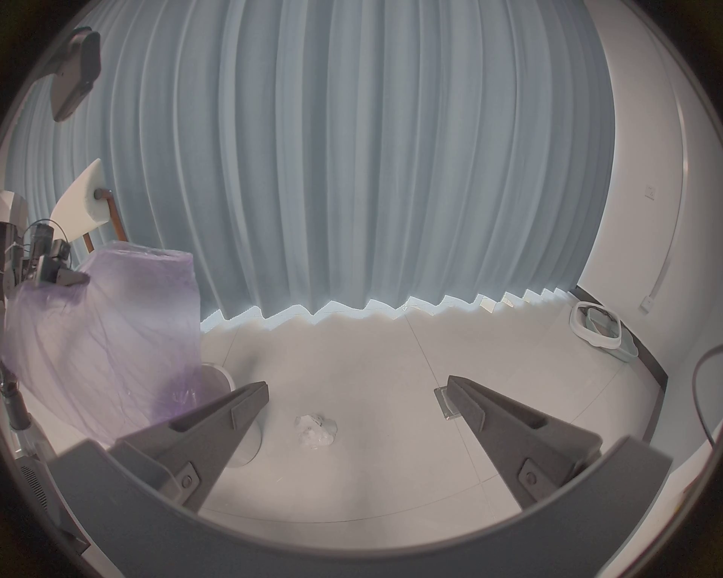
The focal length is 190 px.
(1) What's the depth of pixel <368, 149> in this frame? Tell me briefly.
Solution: Close to 21.3 in.
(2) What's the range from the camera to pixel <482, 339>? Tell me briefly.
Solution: Around 30.3 in.
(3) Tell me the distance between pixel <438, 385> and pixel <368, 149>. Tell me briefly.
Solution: Roughly 32.2 in in a straight line.
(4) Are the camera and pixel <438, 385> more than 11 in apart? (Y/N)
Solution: Y
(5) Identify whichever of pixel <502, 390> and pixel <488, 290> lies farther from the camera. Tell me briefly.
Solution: Farther: pixel <488, 290>
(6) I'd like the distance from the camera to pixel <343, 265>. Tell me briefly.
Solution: Estimated at 32.2 in.
